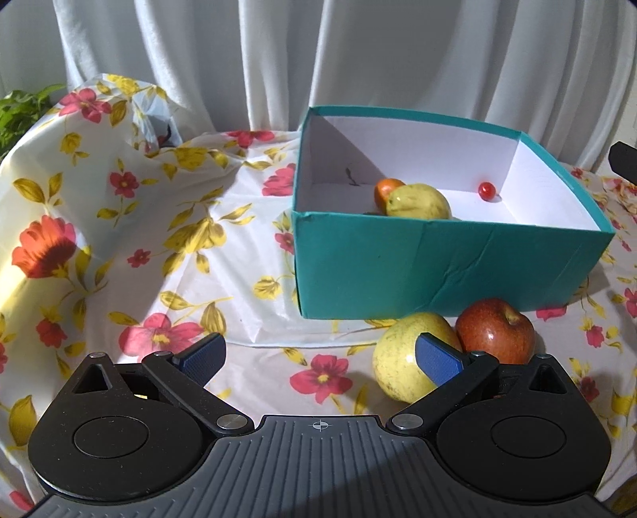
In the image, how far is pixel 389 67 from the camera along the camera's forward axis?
397 mm

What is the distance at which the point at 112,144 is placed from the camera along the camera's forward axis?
278 mm

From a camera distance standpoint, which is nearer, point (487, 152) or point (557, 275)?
point (557, 275)

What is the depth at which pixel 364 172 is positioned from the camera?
36.3 centimetres

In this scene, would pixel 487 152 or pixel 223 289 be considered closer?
pixel 223 289

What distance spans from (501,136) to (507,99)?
0.216 meters

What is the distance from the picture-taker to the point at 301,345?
0.738ft

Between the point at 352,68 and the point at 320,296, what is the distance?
375mm

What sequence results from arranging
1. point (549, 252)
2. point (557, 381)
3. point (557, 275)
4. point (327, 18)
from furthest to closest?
1. point (327, 18)
2. point (557, 275)
3. point (549, 252)
4. point (557, 381)

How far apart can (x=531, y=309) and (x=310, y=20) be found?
18.67 inches

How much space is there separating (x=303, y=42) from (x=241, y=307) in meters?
0.395

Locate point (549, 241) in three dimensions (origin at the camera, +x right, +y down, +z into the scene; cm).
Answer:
(16.7, -1.6, 16.8)

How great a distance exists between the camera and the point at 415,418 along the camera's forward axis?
62 mm

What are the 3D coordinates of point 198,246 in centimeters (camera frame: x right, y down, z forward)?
(-12.9, -1.8, 30.0)

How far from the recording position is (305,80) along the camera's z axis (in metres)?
0.410

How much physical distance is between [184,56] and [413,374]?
20.47 inches

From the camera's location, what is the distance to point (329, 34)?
0.333 metres

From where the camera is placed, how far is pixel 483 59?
0.365 meters

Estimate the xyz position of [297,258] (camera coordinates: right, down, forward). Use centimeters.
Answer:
(-1.4, -0.3, 19.1)

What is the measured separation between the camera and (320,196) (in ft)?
1.171

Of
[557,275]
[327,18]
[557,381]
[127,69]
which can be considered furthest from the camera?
[127,69]

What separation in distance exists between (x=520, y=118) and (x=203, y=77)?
0.594 m

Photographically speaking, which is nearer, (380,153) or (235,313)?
(235,313)
